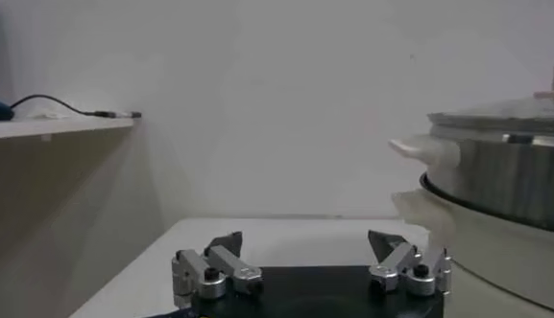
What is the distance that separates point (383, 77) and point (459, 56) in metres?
0.145

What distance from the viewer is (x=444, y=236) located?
0.277 m

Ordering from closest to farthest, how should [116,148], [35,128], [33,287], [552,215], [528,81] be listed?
[552,215]
[35,128]
[528,81]
[116,148]
[33,287]

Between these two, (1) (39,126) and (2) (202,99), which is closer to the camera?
(1) (39,126)

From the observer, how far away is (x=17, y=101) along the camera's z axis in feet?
2.266

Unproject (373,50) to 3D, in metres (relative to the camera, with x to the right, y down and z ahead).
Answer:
(0.185, -0.208, 0.595)

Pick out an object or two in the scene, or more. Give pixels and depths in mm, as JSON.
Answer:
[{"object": "steamer", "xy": [517, 189], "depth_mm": 212}]

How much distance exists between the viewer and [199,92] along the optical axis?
646 millimetres

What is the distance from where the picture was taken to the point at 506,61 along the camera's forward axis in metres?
0.571

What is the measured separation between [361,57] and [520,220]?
0.455 meters

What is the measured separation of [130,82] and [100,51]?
3.39 inches

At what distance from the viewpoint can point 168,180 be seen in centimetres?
68.1

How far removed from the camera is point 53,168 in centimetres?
70.1

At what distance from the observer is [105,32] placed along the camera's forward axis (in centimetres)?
64.7

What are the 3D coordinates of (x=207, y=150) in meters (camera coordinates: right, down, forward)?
(-0.143, -0.017, 0.663)

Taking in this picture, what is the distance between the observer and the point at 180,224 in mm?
628

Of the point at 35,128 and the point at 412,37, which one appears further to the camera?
the point at 412,37

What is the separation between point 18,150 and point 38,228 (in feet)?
0.582
